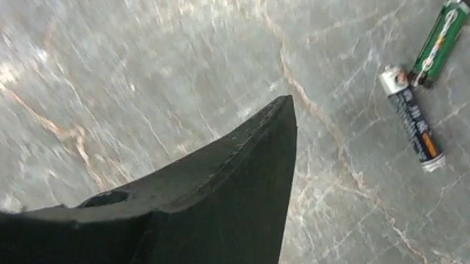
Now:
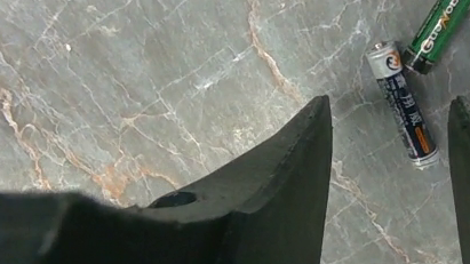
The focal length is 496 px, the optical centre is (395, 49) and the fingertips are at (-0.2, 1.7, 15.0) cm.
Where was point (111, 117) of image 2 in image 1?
[166, 145]
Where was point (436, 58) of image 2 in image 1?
[436, 75]
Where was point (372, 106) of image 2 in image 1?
[386, 121]
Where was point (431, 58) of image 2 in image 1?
[432, 75]
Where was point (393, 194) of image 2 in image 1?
[409, 199]
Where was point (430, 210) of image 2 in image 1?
[442, 212]
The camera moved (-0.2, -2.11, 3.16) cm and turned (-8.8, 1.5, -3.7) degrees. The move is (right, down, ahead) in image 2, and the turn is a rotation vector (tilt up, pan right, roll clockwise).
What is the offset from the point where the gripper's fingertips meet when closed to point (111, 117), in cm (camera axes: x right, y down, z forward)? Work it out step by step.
In image 1: (166, 145)
Lens distortion: small
Without the rotation = (166, 145) rotated by (8.8, -1.5, 3.7) degrees = (150, 53)
Parallax in y = 53 - 117 = -64 px
Pixels from centre = 53 - 49 = 4 px
Depth = (focal length · move down - pixels from centre · move ahead) / parallax = (496 · (-2.11) - 4 · 3.16) / (-64) = (-1046.56 - 12.64) / (-64) = -1059.2 / (-64) = 16.6 cm
Right of the camera = (x - centre x) · depth / focal length = (111 - 395) · 16.6 / 496 = -9.5 cm
Down from the camera = (y - centre y) · depth / focal length = (117 - 49) · 16.6 / 496 = 2.3 cm
From the fingertips = (right, down, depth) - fingertips = (-9.5, 2.3, 16.6) - (-0.2, 1.7, 15.0) = (-9.3, 0.6, 1.6) cm
Between the fingers? no
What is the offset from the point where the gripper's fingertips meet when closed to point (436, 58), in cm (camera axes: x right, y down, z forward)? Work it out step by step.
In image 1: (436, 75)
Lens distortion: small
Without the rotation = (436, 75) rotated by (8.8, -1.5, 3.7) degrees = (424, 1)
Parallax in y = 1 - 58 = -57 px
Pixels from centre = 1 - 49 = -48 px
Depth = (focal length · move down - pixels from centre · move ahead) / parallax = (496 · (-2.11) - (-48) · 3.16) / (-57) = (-1046.56 - (-151.68)) / (-57) = -894.88 / (-57) = 15.7 cm
Right of the camera = (x - centre x) · depth / focal length = (436 - 395) · 15.7 / 496 = 1.3 cm
Down from the camera = (y - centre y) · depth / focal length = (58 - 49) · 15.7 / 496 = 0.3 cm
From the fingertips = (right, down, depth) - fingertips = (1.3, 0.3, 15.7) - (-0.2, 1.7, 15.0) = (1.5, -1.4, 0.7) cm
Between the fingers? no
